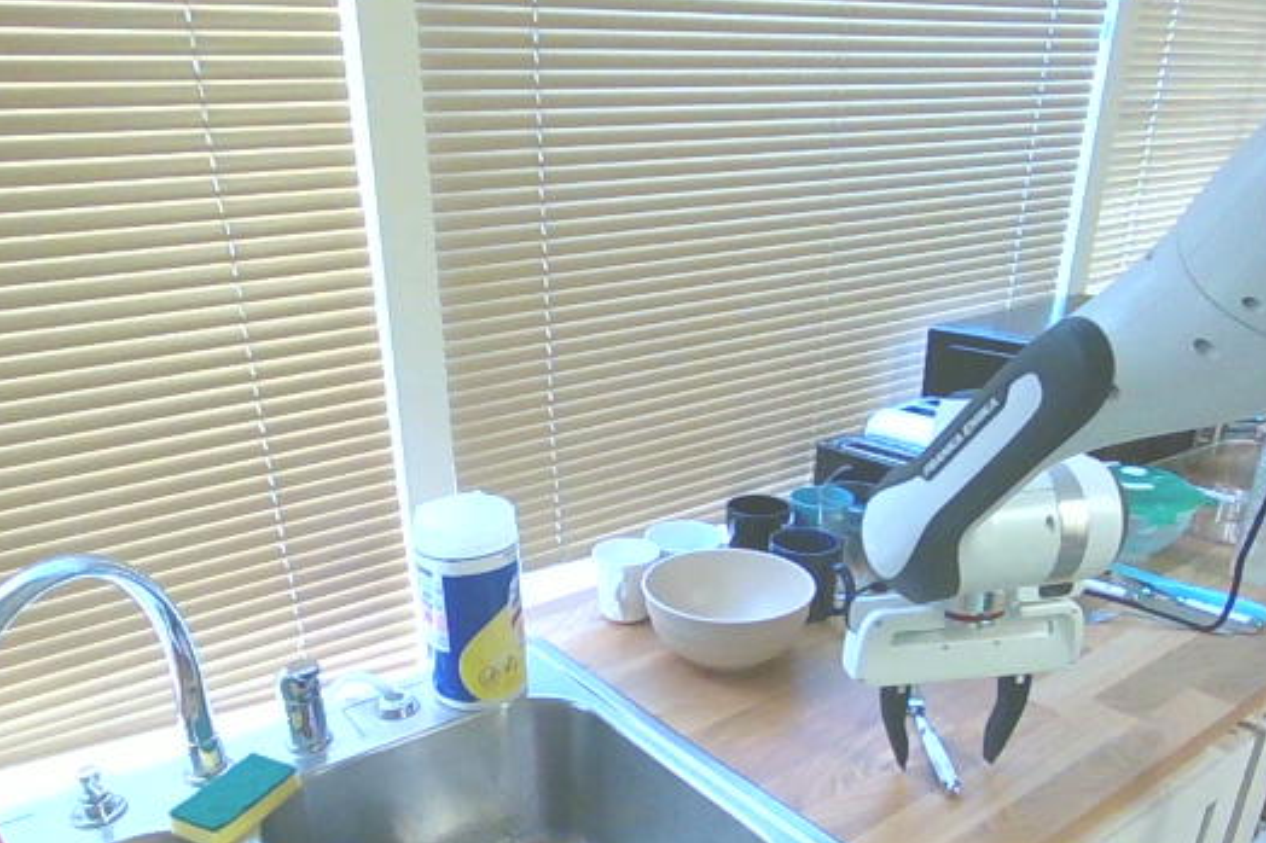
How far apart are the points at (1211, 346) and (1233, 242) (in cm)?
5.2
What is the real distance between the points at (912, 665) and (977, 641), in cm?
5.7
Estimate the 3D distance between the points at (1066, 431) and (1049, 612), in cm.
32.3
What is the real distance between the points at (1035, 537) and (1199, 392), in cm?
17.9
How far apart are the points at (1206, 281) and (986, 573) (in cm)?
24.7
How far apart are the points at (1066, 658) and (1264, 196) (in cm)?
49.0
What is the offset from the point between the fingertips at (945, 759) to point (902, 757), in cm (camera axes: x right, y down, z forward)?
-4.6, -0.5, -1.6
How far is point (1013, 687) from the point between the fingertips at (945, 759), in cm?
9.3
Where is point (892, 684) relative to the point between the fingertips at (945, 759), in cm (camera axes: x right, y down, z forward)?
-6.7, -7.5, -4.5
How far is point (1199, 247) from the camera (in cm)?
46.4
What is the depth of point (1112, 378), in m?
0.508
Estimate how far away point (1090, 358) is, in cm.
51.2
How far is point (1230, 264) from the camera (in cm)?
44.9
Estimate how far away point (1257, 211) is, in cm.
43.2
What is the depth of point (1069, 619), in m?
0.810
